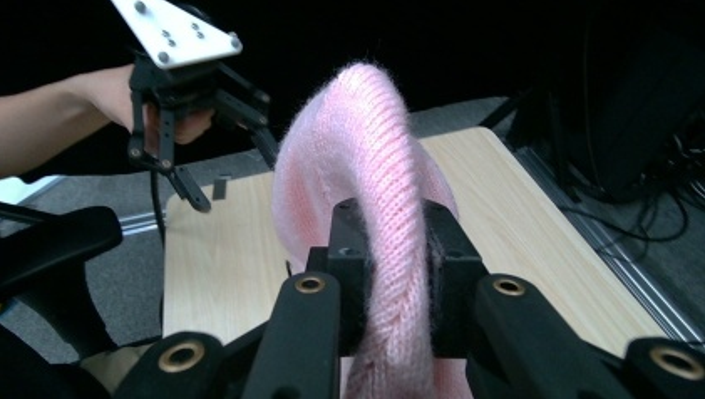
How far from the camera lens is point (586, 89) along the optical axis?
1330mm

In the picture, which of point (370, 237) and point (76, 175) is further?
point (76, 175)

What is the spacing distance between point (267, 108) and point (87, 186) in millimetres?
1565

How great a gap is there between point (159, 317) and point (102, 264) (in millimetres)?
335

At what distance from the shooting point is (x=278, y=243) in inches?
21.30

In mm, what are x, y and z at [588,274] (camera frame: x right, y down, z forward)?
(329, 104, 504)

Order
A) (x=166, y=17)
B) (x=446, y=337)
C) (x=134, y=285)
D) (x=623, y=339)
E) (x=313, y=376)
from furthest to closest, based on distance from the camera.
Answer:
(x=134, y=285) → (x=623, y=339) → (x=166, y=17) → (x=446, y=337) → (x=313, y=376)

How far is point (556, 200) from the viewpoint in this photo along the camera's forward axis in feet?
4.74

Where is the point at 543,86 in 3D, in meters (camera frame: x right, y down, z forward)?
(0.736, -0.436, 1.397)

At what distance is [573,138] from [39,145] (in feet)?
5.34

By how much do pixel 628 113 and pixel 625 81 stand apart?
0.349 feet

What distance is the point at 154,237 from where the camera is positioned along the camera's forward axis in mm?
1364

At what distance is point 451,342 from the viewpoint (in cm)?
8.0

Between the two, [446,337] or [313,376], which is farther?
[446,337]

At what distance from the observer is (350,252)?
80 mm

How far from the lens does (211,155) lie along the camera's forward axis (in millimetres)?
1368

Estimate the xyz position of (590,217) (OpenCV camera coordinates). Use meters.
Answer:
(0.912, 0.067, 1.389)

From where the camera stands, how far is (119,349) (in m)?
0.54

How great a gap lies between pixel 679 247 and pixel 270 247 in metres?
1.51

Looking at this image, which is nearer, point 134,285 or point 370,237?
point 370,237

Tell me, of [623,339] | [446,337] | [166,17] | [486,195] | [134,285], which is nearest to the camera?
[446,337]

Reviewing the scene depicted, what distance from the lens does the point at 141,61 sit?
285 millimetres

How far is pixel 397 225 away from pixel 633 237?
1621 mm
